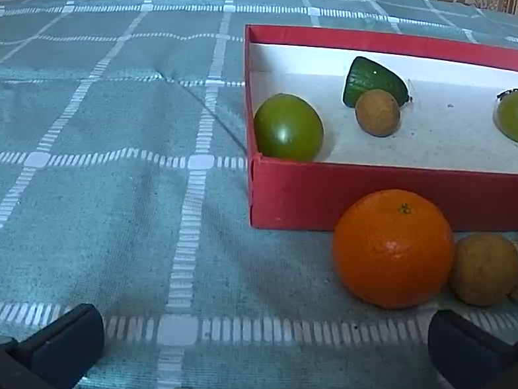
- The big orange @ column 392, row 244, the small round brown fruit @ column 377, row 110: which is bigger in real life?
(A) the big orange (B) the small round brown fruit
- (A)
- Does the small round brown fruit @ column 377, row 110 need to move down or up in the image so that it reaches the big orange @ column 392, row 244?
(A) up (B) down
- (B)
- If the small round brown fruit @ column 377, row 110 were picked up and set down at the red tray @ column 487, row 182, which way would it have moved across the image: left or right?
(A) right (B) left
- (A)
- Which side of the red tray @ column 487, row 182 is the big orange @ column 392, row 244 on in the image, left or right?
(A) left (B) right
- (A)
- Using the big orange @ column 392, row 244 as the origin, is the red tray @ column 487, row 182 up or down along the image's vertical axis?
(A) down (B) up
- (B)
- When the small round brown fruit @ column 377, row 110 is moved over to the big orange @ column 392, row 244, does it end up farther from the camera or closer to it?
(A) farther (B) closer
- (B)
